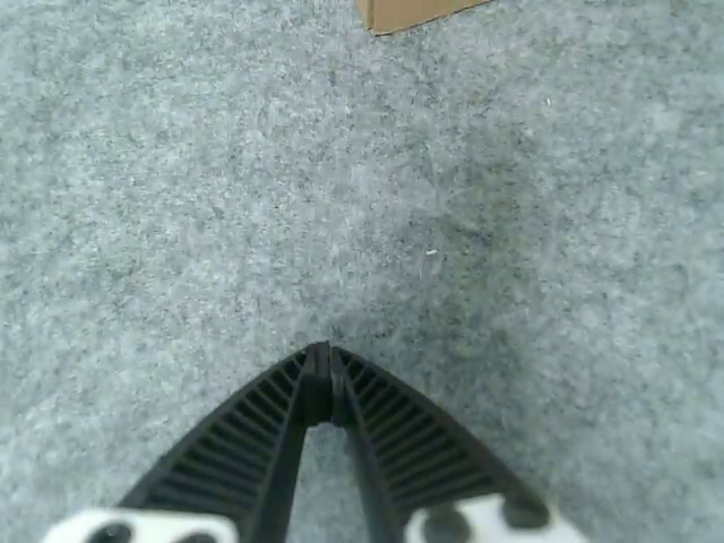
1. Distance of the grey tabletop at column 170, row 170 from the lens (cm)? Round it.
Roughly 17 cm from the viewpoint.
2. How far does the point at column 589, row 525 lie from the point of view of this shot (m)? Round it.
0.15 m.
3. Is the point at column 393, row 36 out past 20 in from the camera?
no
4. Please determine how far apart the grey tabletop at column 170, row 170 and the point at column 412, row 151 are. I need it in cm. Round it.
That's roughly 8 cm.
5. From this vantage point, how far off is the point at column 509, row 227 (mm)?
Approximately 170 mm.
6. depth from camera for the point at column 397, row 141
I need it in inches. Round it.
Roughly 7 in.
